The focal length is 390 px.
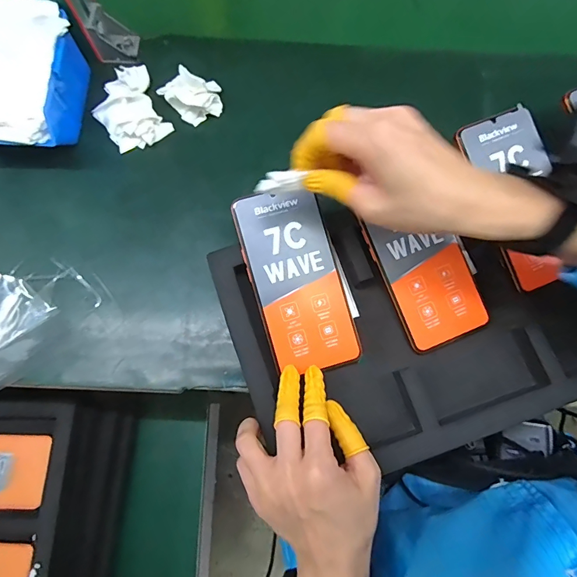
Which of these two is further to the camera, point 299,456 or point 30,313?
point 30,313

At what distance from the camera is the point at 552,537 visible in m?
0.216

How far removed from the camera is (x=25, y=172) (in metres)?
0.393

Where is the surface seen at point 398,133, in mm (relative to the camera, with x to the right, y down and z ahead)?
(67, -94, 235)

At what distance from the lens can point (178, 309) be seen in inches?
14.33

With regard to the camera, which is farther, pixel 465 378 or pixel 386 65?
pixel 386 65

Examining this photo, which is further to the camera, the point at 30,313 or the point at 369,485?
the point at 30,313

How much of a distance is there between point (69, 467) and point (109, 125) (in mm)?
377

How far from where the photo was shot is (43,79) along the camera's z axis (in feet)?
1.158

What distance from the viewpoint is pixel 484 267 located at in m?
0.360

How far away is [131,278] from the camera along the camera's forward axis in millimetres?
372

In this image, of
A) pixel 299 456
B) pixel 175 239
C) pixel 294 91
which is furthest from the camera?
pixel 294 91

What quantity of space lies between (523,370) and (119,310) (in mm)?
372

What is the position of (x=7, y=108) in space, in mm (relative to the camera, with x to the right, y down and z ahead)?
(-252, -162, 347)

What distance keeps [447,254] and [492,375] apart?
4.50 inches

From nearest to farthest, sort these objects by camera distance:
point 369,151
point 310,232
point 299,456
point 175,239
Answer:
point 369,151 < point 299,456 < point 310,232 < point 175,239

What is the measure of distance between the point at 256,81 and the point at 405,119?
240 mm

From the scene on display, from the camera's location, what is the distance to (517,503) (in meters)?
0.257

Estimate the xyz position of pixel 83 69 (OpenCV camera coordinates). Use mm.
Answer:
(-218, -233, 411)

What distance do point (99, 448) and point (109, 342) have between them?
21.1cm

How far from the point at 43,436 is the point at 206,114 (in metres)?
0.403

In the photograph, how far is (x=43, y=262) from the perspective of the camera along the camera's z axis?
369mm

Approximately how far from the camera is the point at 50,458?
0.429 meters
